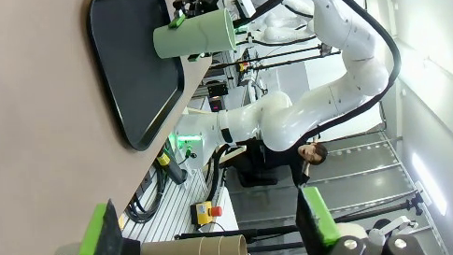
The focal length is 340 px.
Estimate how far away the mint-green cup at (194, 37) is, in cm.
67.1
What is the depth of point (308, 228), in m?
0.11
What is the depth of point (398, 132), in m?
4.13
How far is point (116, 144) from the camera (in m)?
0.48
